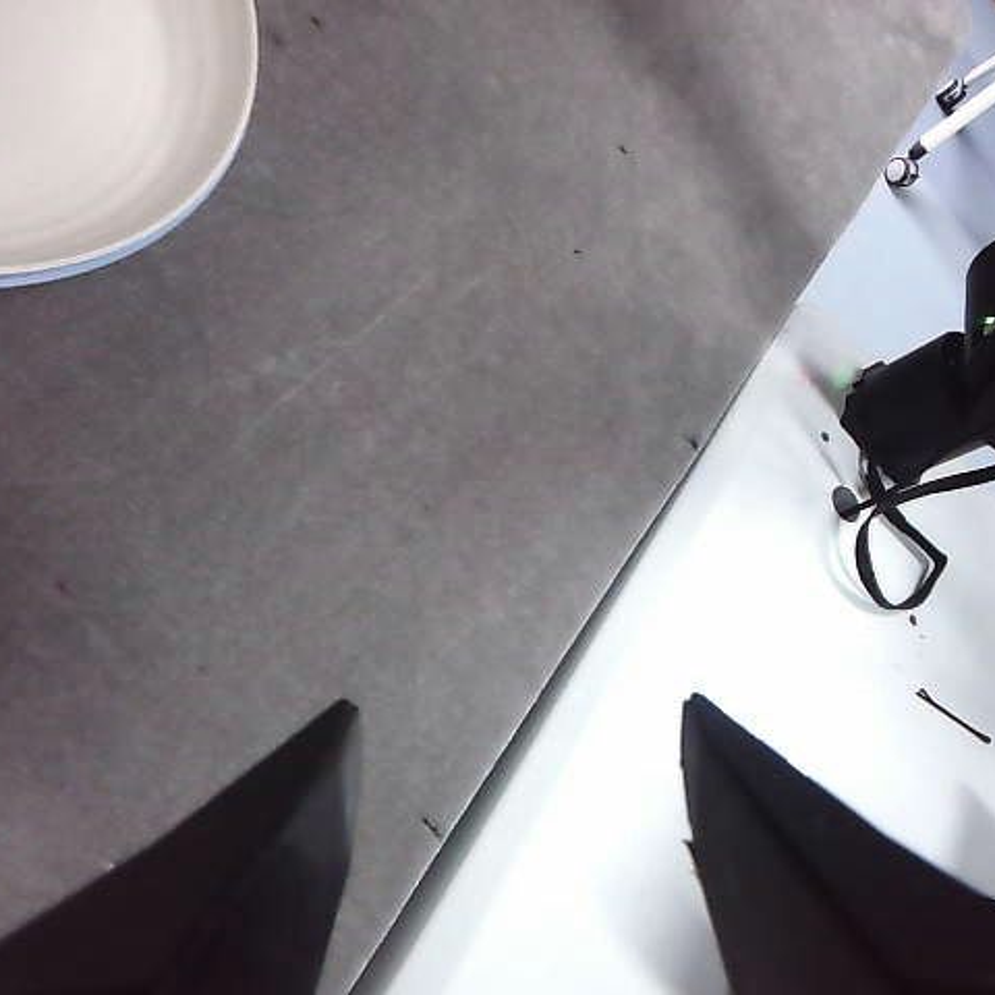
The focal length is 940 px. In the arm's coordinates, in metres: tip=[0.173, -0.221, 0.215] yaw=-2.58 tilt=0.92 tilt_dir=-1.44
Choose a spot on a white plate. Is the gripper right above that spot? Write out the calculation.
White plate: pixel (36, 139)
Going straight down, the gripper lands at: (207, 856)
Error right in the image ≈ -0.091 m
Error up in the image ≈ 0.218 m
Image right, in the arm's axes = (cos(yaw), sin(yaw)) = (cos(-2.58), sin(-2.58)) = (-0.846, -0.533)
Image up, in the arm's axes = (-sin(yaw), cos(yaw)) = (0.533, -0.846)
Move = error right · image right + error up · image up = -0.091 · (-0.846, -0.533) + 0.218 · (0.533, -0.846) = (0.193, -0.136) m
New position = tip + move = (0.173, -0.221) + (0.193, -0.136) = (0.366, -0.357) m
Length of the move = √(0.193² + (-0.136)²) = 0.236 m
Lined up (within 0.02 m)? 0.236 ≥ 0.02, so no
